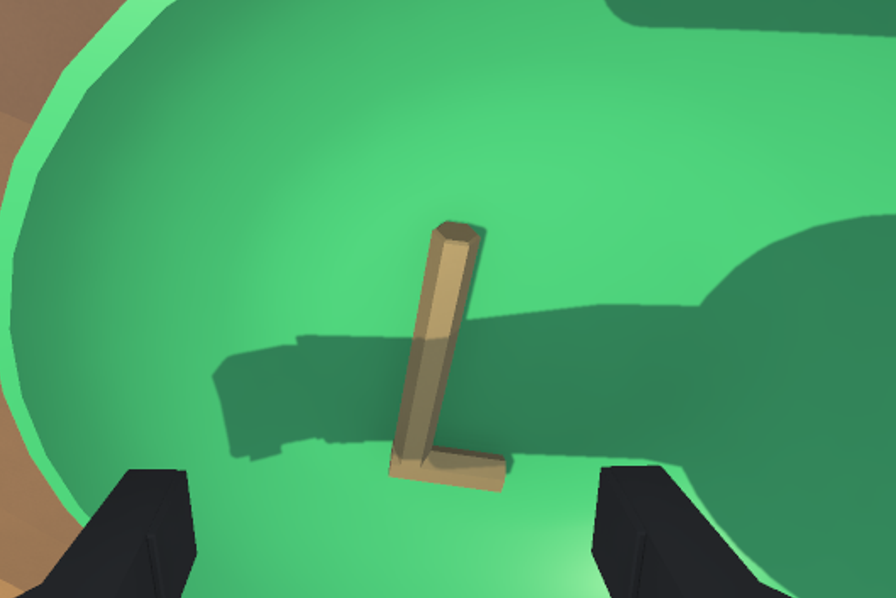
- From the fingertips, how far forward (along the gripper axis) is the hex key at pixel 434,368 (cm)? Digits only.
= 2.1
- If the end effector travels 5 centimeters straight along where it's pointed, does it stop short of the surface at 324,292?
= No.
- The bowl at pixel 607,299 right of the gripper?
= Yes.
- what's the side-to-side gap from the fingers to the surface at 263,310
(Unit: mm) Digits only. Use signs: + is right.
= -25
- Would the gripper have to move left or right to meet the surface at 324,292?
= left
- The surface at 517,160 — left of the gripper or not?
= No.
